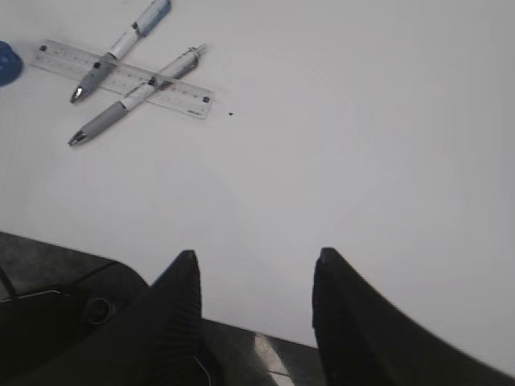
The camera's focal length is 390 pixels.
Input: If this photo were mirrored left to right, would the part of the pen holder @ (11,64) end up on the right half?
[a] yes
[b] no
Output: [a] yes
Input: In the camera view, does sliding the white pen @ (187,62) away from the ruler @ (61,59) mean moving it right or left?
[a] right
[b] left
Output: [a] right
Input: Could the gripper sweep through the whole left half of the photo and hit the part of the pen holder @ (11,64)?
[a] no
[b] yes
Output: [b] yes
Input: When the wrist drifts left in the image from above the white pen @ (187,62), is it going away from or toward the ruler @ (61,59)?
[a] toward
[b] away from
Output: [a] toward
